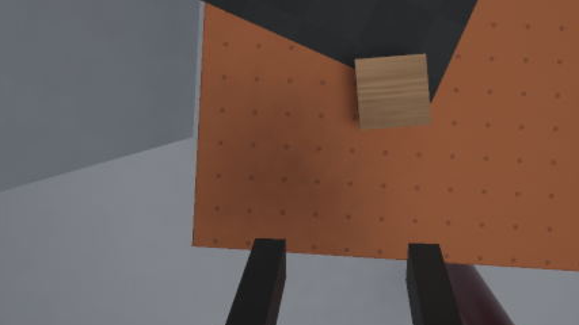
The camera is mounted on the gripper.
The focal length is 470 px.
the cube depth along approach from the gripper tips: 0.215 metres.
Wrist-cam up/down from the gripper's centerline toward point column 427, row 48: Up.
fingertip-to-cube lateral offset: 0.032 metres to the right.
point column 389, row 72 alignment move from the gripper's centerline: 0.030 metres to the right, 0.007 metres up.
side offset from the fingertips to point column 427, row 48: 0.067 metres to the right.
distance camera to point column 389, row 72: 0.357 metres.
